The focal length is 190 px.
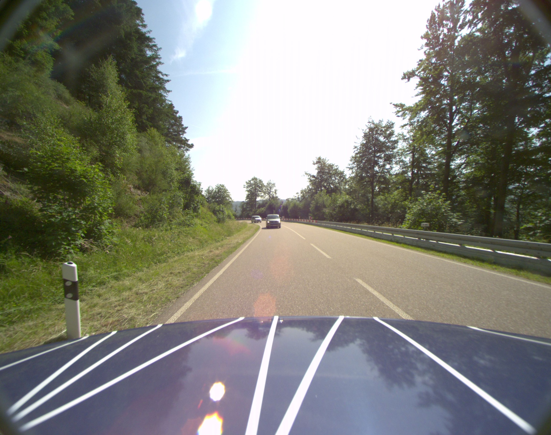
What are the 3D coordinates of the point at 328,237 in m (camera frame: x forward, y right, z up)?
(13.80, 3.73, -1.31)

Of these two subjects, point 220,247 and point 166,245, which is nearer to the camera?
point 166,245

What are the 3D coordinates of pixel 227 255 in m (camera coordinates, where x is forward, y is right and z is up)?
(8.68, -2.18, -1.62)

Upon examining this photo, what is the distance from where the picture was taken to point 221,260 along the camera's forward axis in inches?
310

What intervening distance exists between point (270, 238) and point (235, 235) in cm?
559

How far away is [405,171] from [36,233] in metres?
43.7

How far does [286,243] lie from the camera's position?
38.2 feet

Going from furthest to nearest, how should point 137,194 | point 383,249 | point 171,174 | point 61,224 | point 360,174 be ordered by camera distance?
point 360,174 > point 171,174 > point 137,194 > point 383,249 > point 61,224

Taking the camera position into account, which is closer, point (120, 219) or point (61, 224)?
point (61, 224)

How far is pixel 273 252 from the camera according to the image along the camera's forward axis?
30.3 ft

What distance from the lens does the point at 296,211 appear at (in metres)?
50.4

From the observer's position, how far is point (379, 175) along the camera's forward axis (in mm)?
36326

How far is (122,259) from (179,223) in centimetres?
598

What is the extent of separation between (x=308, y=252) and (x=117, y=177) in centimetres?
1042

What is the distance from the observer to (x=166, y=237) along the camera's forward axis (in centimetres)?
982

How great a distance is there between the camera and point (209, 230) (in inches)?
640

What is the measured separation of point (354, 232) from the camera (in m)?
15.7

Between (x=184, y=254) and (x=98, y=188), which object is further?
(x=184, y=254)

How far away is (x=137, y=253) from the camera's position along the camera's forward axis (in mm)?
7181

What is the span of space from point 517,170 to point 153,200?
1264 inches

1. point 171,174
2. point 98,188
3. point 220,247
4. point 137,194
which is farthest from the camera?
point 171,174

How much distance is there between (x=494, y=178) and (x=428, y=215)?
1631 cm

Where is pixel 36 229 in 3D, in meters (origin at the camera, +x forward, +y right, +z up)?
(5.88, -7.29, -0.29)
